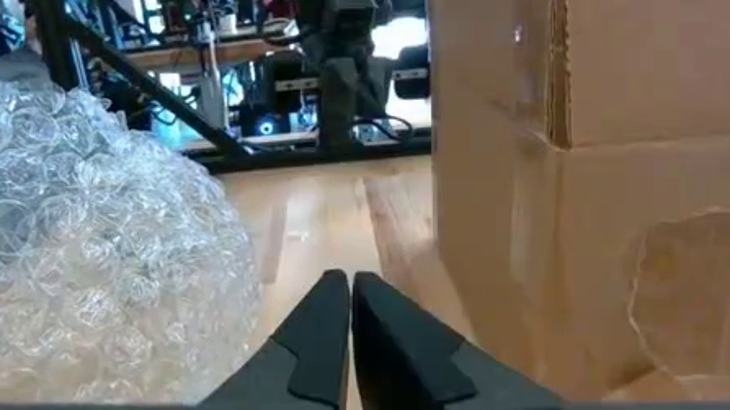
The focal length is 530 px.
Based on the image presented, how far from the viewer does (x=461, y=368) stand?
2.66 inches

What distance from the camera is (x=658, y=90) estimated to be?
0.226 metres

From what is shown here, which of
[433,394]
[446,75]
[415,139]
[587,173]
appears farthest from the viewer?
[415,139]

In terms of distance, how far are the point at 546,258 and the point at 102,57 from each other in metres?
0.654

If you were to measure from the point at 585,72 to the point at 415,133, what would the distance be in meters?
0.464

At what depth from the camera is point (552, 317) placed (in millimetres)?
259

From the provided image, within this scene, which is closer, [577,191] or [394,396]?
[394,396]

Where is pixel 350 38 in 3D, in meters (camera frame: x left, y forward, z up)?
(0.017, 0.579, 0.181)

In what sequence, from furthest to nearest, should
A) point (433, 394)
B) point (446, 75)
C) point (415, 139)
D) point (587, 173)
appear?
point (415, 139)
point (446, 75)
point (587, 173)
point (433, 394)

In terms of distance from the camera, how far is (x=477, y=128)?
0.319 meters

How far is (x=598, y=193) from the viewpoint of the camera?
23.7 centimetres

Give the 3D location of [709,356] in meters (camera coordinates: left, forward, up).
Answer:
(-0.166, 0.271, -0.074)

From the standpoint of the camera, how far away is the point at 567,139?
0.749 feet

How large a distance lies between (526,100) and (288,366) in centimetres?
20.9

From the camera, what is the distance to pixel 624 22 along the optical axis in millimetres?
217

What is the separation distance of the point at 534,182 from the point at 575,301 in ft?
0.192

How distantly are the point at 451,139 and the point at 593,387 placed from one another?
0.182m

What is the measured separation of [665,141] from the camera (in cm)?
23.3

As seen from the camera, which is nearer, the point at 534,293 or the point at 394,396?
the point at 394,396

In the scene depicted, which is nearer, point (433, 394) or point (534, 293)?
point (433, 394)

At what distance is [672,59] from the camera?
224 millimetres

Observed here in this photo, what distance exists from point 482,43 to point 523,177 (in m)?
0.079

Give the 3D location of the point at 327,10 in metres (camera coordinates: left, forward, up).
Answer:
(0.042, 0.579, 0.212)
